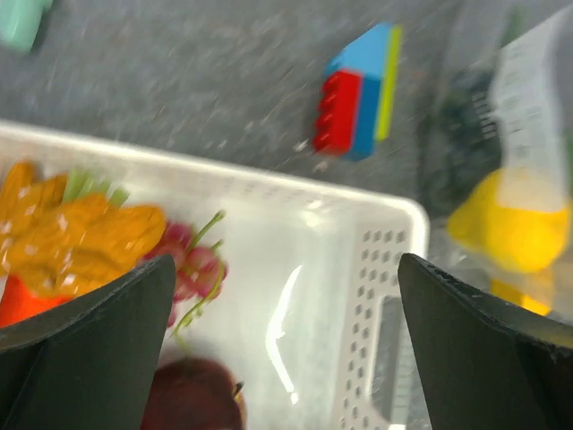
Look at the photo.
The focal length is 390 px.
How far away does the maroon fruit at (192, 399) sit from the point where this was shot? Roughly 23.6 cm
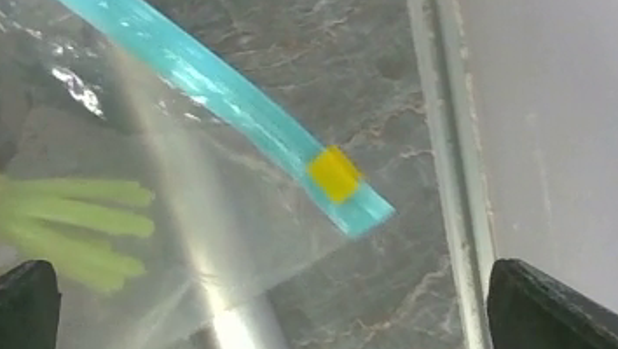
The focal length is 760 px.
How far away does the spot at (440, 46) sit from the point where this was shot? Roughly 34.8 cm
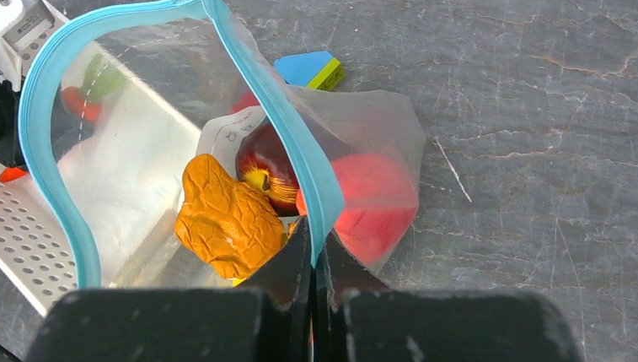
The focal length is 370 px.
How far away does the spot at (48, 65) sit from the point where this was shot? Roughly 15.7 cm
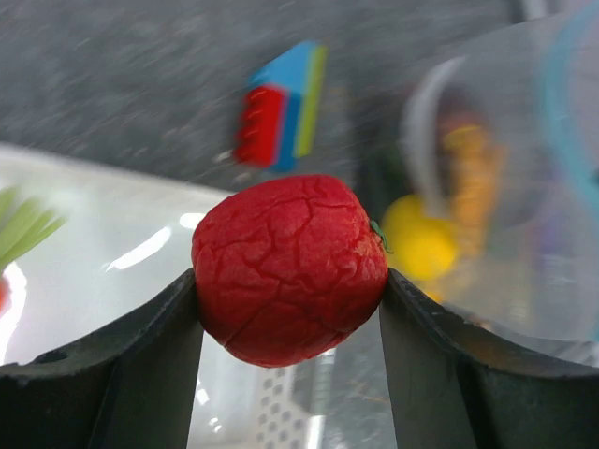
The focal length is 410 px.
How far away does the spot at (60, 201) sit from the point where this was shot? Roughly 27.0 cm
